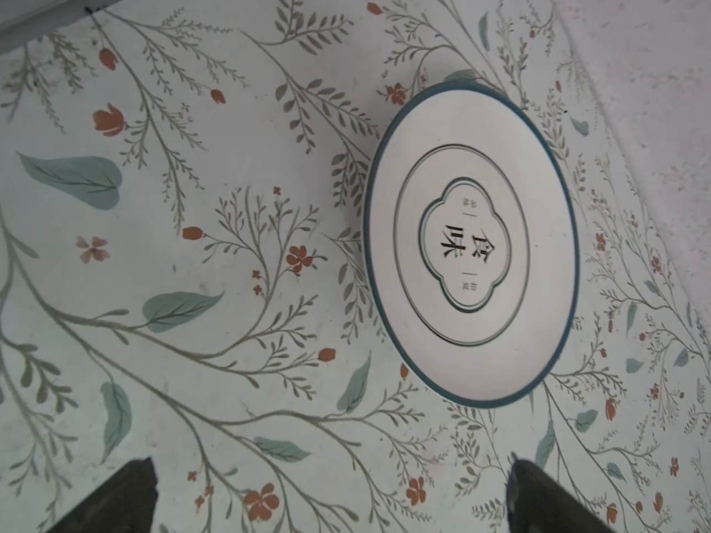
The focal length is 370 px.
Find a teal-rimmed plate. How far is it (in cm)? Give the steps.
Pixel: (472, 255)
Edges: (449, 83), (492, 406)
Size in pixels = sqrt((492 - 449)^2 + (406 - 83)^2) = 326 px
Real size ≈ 17.8 cm
Depth = focal length * real size / size in pixels = 370 * 17.8 / 326 = 20.2 cm
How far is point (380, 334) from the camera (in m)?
0.20
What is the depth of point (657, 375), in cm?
32.0
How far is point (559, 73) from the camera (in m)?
0.29
